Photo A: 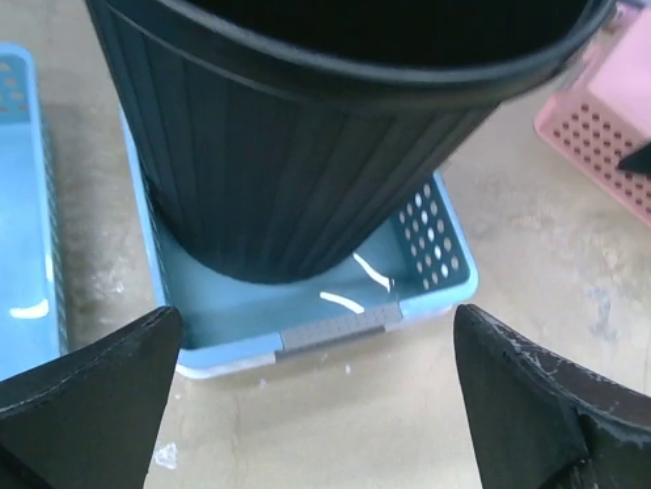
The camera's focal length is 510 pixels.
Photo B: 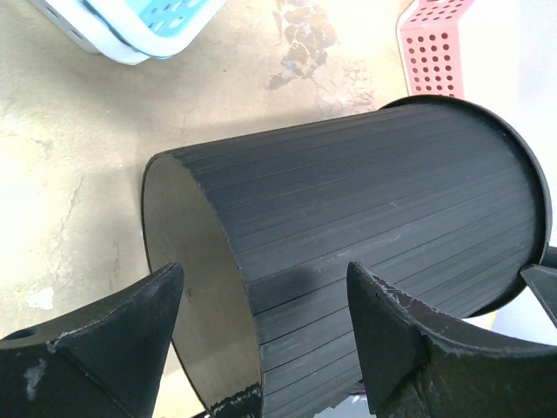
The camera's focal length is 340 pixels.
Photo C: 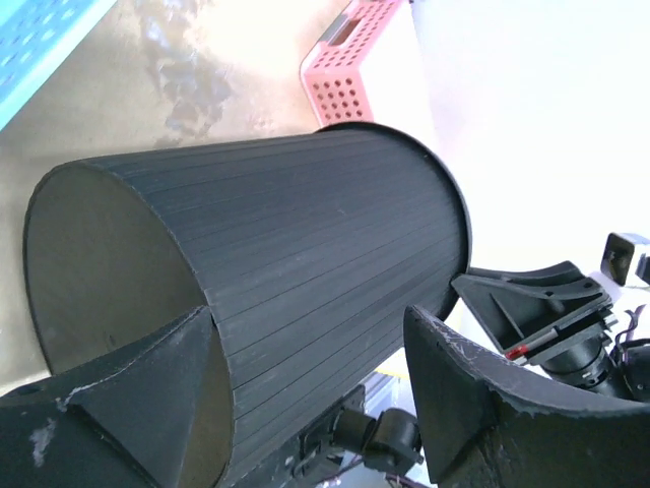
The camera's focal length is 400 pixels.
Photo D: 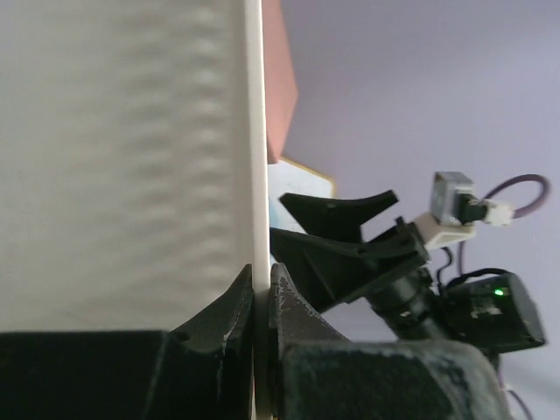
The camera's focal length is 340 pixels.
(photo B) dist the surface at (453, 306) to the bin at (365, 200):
4 in
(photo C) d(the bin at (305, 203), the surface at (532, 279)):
10 in
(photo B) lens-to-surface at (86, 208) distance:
10 in
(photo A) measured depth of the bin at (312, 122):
7 in
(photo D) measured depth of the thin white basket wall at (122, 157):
7 in
